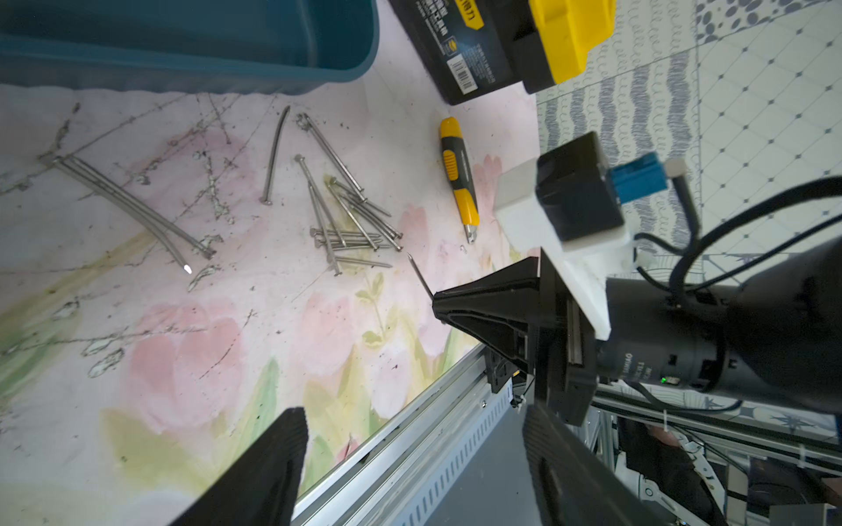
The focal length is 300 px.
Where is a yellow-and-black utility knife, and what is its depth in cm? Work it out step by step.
Pixel: (457, 167)
Endpoints: (446, 119), (473, 241)
Span in pixels = sqrt((473 - 446)^2 + (241 - 119)^2) = 125 px
Physical span ≈ 15.4 cm
Distance = focal length * physical span / span in pixels = 300 * 15.4 / 125 = 37.0 cm
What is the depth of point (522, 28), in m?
0.275
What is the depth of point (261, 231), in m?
0.210
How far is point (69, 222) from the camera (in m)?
0.143
